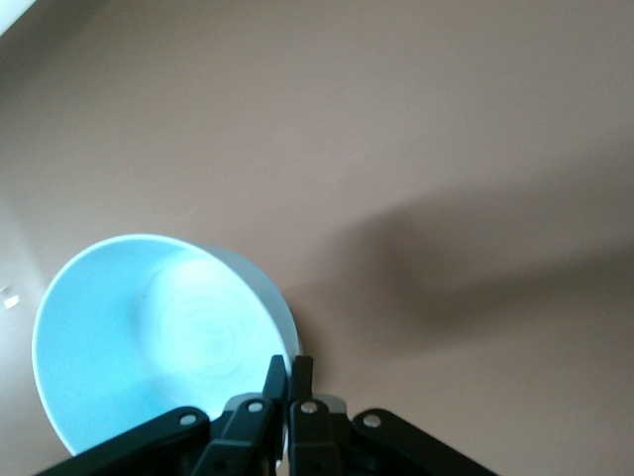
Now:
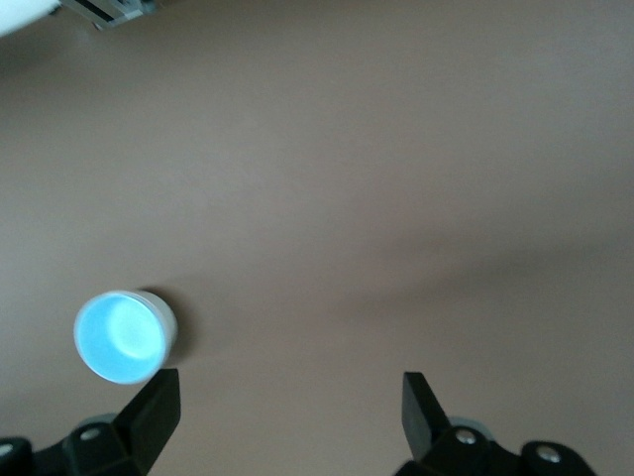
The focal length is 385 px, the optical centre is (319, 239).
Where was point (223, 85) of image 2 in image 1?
out of view
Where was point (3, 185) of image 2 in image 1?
[82, 162]
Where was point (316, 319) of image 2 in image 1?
[526, 367]
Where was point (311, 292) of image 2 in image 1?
[518, 319]
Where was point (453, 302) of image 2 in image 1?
out of view
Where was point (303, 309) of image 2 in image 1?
[501, 348]
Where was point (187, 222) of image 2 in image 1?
[305, 201]
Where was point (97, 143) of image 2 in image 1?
[178, 91]
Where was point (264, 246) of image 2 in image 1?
[430, 238]
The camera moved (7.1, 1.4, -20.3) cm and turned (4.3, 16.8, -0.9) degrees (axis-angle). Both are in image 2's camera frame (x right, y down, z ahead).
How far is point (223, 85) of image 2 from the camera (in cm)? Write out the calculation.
Match in image 1: out of view, so can't triangulate
Estimated depth ≈ 49.7 cm
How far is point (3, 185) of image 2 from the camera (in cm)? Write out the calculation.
Match in image 1: (82, 162)
Lens distortion: small
With the camera's turn undone = (82, 162) rotated by (-4.3, -16.8, 0.9) degrees = (-107, 169)
Parallax in x = -107 - 3 = -110 px
Pixels from centre = -107 - 319 = -426 px
Depth = (focal length × move right - pixels from centre × move ahead) / parallax = (385 × 7.1 - (-426) × (-20.3)) / (-110) = (2733.5 - 8647.8) / (-110) = -5914.3 / (-110) = 53.8 cm
